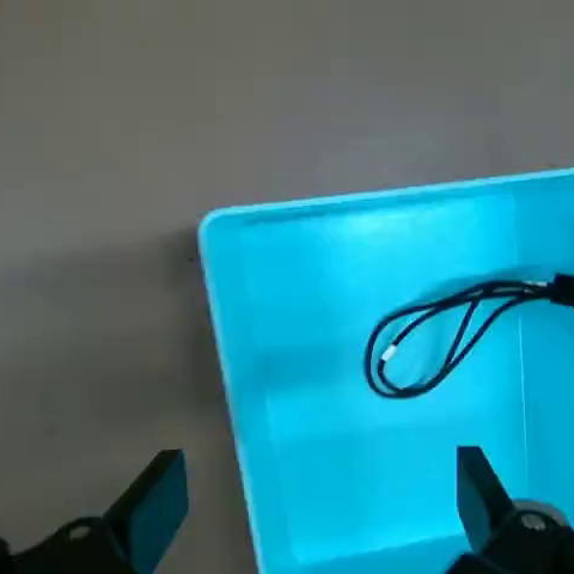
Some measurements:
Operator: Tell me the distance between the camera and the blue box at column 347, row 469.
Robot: 15.3 inches
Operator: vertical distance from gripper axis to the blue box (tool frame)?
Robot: down 4.9 inches
